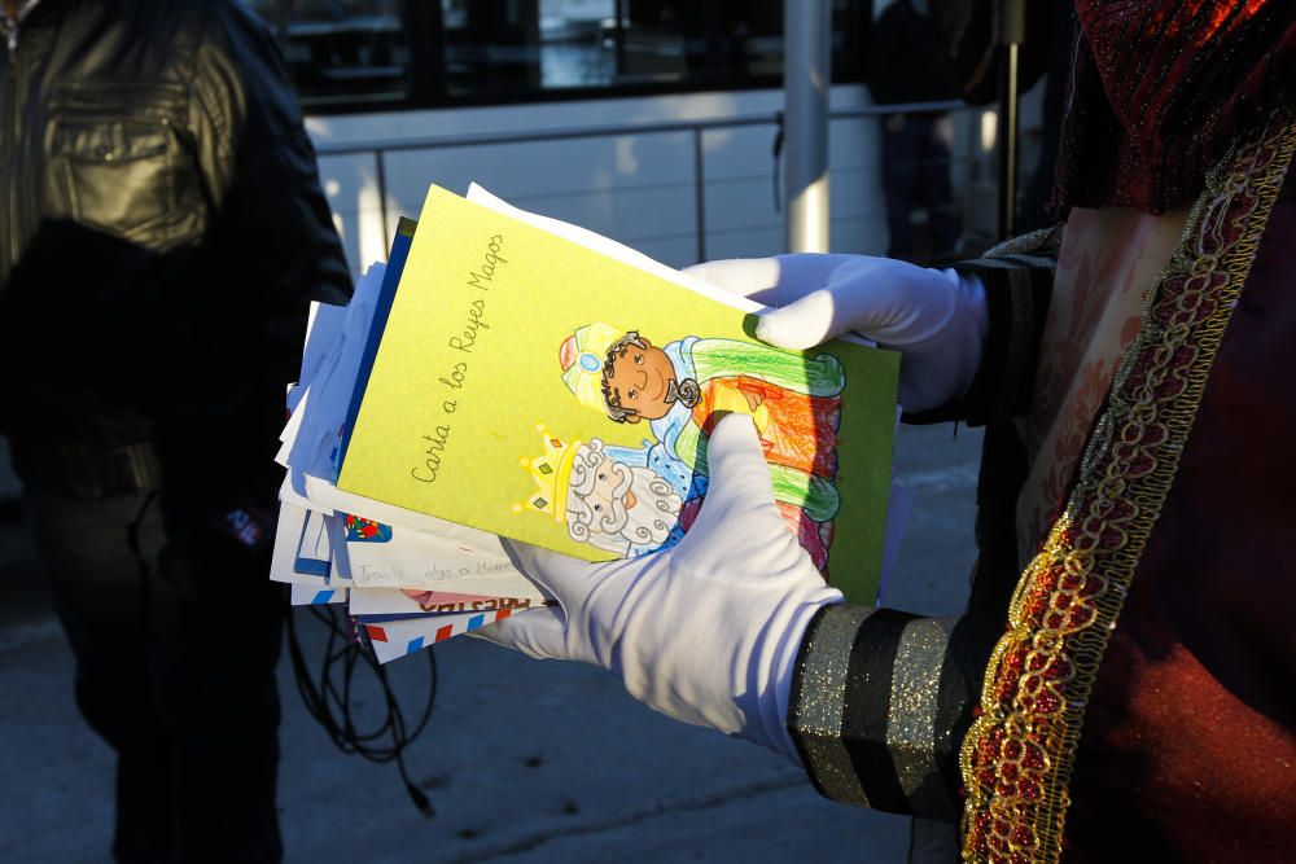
- the white glove near (691, 606)_width: 12.0cm
- length of the yellow card: 21.7cm
- the white glove near (691, 606) observed depth: 80.4cm
- Distance (the white glove near (691, 606), the yellow card near (605, 400)): 10.2cm
- the yellow card depth from viewpoint: 85.6cm
